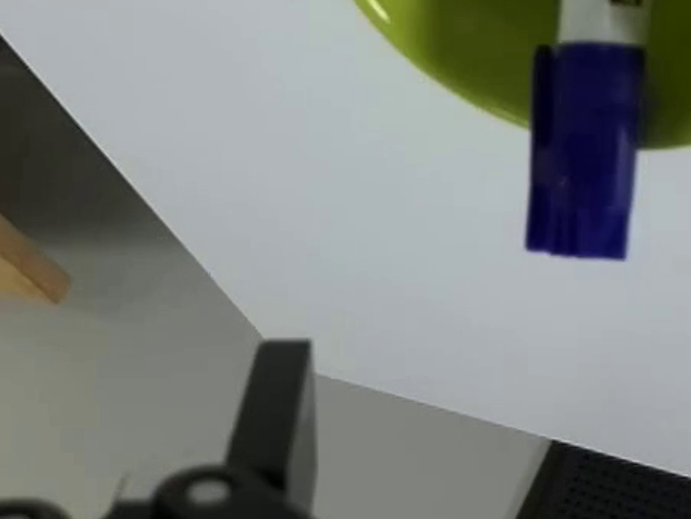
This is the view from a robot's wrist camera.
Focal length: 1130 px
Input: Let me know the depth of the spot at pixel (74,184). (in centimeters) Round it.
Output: It's roughly 133 centimeters from the lens.
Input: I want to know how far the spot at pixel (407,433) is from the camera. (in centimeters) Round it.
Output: Roughly 103 centimeters.
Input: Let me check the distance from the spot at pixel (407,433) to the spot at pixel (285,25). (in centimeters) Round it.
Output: They're about 67 centimeters apart.
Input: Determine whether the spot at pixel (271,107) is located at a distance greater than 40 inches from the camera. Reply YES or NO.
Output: NO
